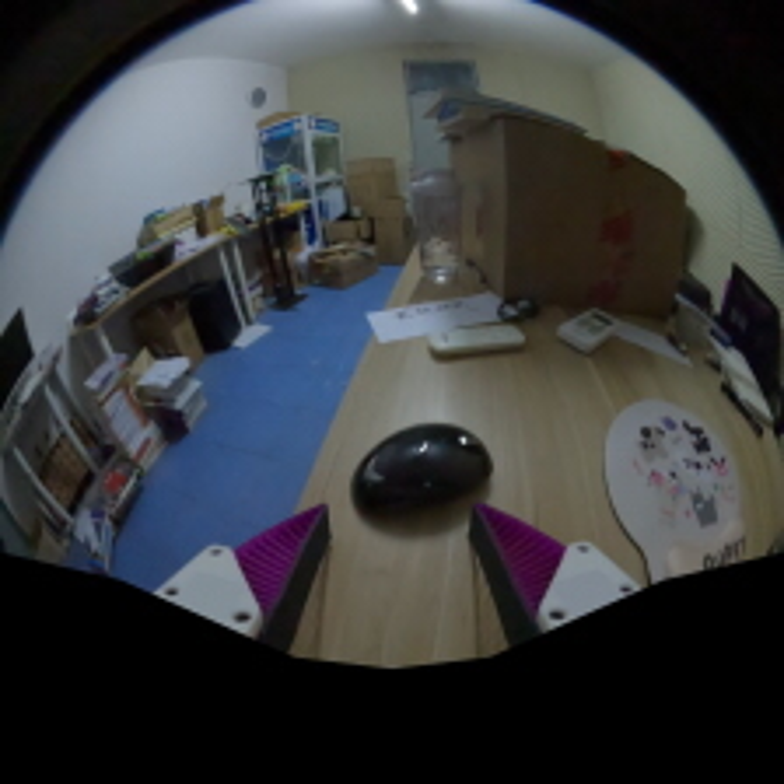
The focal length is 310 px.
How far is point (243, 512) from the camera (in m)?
0.965
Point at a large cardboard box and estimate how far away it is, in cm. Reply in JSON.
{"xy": [551, 215], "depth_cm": 35.0}
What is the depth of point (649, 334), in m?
0.378
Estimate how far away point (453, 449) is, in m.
0.209
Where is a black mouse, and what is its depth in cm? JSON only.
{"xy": [414, 467], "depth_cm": 20.2}
